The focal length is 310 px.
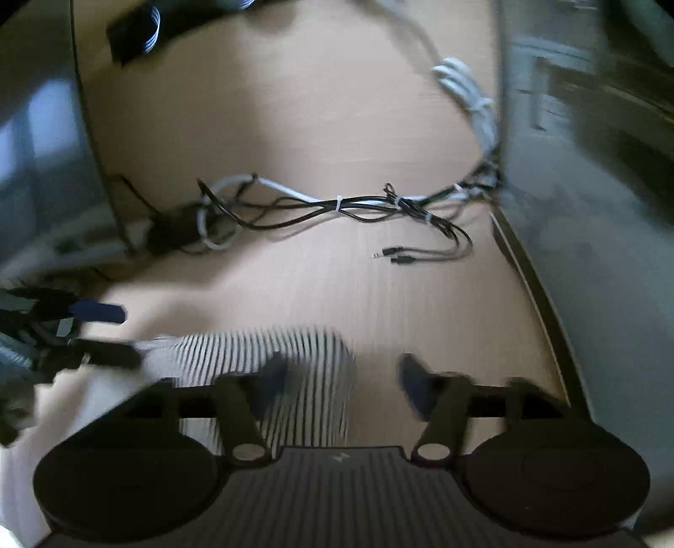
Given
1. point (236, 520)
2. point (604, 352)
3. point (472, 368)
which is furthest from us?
point (472, 368)

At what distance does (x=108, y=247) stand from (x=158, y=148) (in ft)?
0.719

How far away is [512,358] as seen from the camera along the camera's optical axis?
21.6 cm

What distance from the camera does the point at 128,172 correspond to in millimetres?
408

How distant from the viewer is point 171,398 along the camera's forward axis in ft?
0.239

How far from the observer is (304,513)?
4.2 centimetres

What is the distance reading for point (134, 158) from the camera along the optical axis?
39.3 cm

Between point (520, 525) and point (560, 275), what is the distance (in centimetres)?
23.1

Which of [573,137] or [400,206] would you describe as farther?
[400,206]

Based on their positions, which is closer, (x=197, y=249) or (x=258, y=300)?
(x=258, y=300)

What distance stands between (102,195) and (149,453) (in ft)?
0.899

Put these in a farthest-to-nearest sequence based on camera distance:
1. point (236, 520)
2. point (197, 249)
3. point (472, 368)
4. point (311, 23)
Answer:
point (197, 249) > point (311, 23) > point (472, 368) > point (236, 520)

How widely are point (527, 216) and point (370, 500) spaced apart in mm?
294

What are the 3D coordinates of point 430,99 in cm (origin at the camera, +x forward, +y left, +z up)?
(32.1, -10.4, 22.4)

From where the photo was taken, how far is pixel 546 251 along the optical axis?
0.229m

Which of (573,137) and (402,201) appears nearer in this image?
(573,137)

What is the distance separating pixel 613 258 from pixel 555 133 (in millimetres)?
122

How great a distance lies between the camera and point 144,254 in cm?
42.0

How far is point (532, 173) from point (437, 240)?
5.05 inches

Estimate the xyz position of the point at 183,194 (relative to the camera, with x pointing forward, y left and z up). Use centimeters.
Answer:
(43.4, 25.0, 14.3)

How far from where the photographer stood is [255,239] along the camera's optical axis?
39.2 centimetres

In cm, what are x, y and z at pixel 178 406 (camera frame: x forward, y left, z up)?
(7.2, 4.4, -3.2)

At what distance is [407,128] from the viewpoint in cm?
34.9
